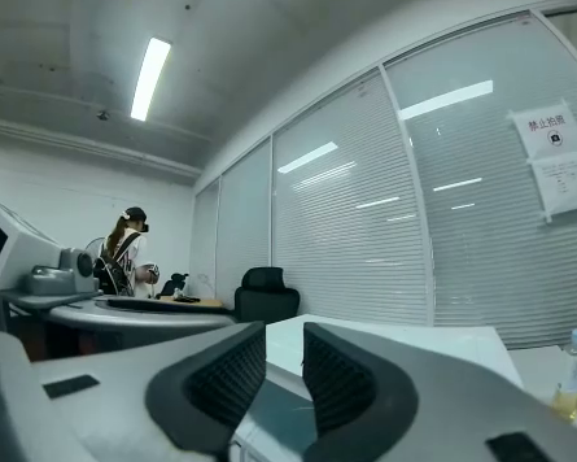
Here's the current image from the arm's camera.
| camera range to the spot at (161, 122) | 234.8 cm |
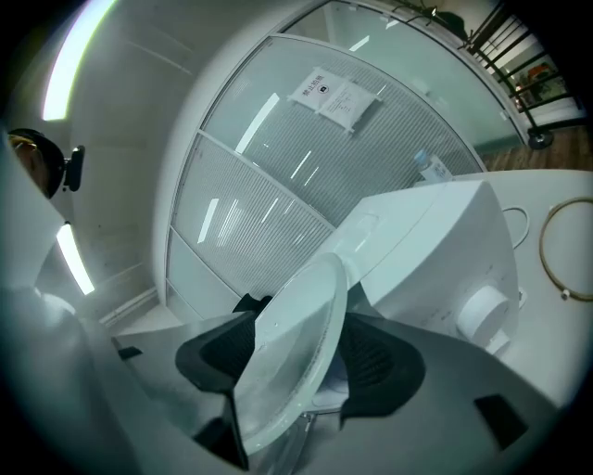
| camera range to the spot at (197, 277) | 139.3 cm |
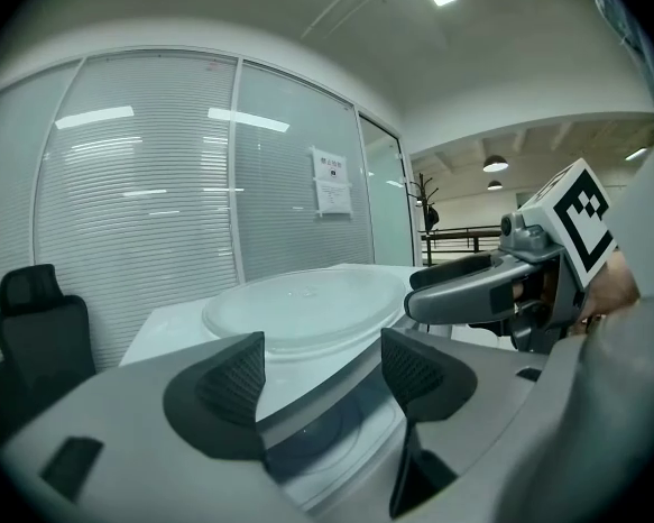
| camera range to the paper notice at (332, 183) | 108.7 cm |
